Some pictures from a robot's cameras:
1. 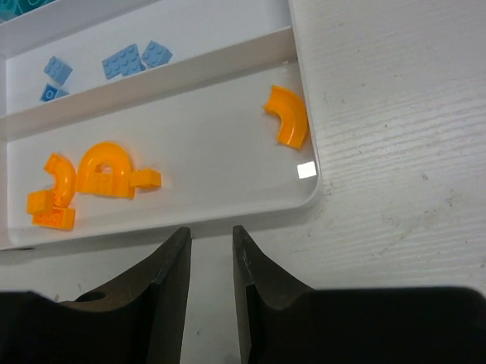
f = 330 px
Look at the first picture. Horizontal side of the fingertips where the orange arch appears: left
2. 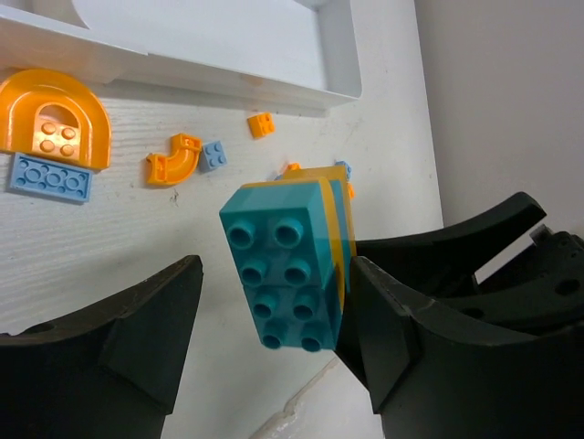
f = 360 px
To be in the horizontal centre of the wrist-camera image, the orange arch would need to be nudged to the right.
